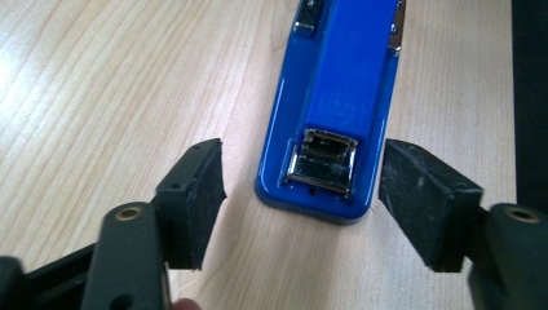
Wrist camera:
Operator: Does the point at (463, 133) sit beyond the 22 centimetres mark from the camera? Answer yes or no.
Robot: no
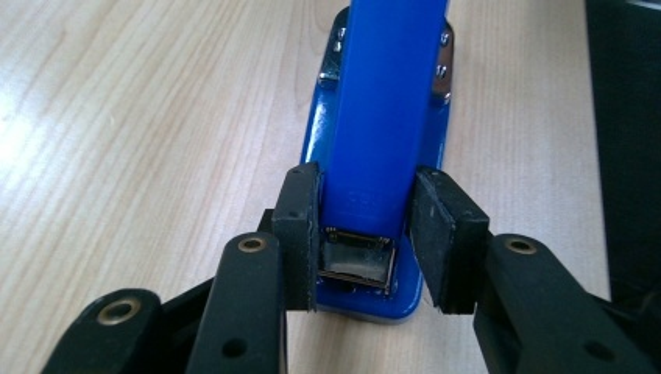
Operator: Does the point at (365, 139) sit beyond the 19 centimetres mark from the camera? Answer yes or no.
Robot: no
